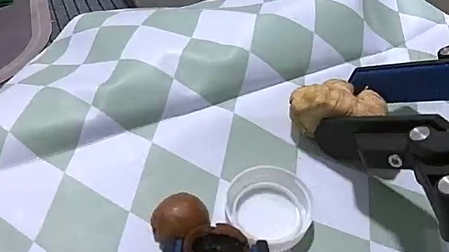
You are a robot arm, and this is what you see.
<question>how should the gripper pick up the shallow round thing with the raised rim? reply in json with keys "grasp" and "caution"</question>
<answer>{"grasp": "pinch it by the rim", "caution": "squeeze gently and don't snag the fabric underneath"}</answer>
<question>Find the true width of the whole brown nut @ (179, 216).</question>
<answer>Around 19 millimetres</answer>
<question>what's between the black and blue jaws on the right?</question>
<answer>a knobbly tan lump, looks like ginger</answer>
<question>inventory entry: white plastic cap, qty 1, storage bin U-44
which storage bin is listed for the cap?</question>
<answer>bin U-44</answer>
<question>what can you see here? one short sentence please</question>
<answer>there's a knobbly tan lump like ginger, a white plastic cap, a round brown object and a dark-centred brown one on a green and white checked cloth, plus gripper jaws.</answer>
